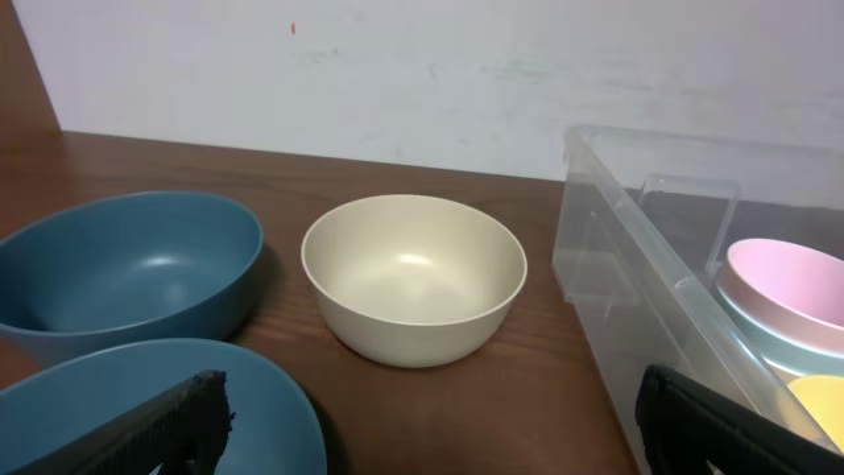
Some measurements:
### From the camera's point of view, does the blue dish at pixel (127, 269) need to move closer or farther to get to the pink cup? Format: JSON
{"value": "closer"}

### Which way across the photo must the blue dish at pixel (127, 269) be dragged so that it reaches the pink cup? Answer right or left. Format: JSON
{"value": "right"}

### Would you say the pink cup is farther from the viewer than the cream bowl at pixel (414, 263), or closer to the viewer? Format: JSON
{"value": "closer"}

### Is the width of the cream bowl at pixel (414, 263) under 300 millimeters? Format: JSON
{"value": true}

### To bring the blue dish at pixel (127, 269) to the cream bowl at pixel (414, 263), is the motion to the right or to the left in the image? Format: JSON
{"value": "right"}

